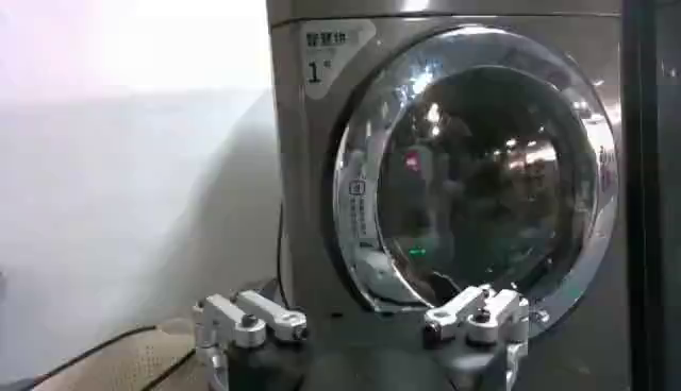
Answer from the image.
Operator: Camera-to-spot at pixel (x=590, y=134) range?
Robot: approximately 629mm
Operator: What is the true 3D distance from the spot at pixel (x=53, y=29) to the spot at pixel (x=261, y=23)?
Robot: approximately 617mm
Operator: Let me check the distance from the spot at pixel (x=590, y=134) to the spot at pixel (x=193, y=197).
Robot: approximately 1099mm
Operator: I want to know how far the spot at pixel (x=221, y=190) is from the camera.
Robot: approximately 1199mm
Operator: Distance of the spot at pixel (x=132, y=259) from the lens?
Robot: approximately 1143mm
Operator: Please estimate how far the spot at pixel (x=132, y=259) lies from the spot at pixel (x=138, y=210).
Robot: approximately 162mm
